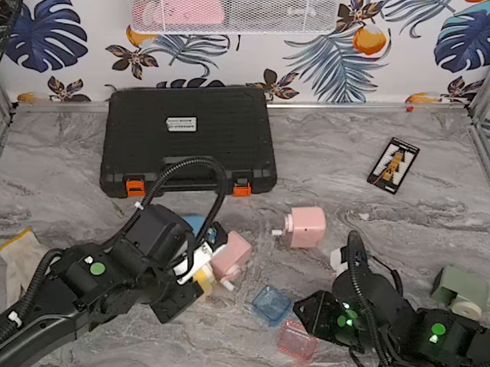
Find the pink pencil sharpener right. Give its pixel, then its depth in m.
(306, 227), 0.938 m
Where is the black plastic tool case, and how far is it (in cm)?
(220, 136), 107.8 cm
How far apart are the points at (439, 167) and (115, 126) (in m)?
0.74
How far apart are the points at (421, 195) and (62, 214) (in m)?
0.77
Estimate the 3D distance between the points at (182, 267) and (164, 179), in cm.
16.7
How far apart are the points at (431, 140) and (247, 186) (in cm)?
47.9
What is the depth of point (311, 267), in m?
0.97
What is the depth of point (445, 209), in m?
1.06
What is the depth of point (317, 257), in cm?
98.4
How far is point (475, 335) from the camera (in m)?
0.56
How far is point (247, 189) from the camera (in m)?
1.04
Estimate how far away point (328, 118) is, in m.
1.23
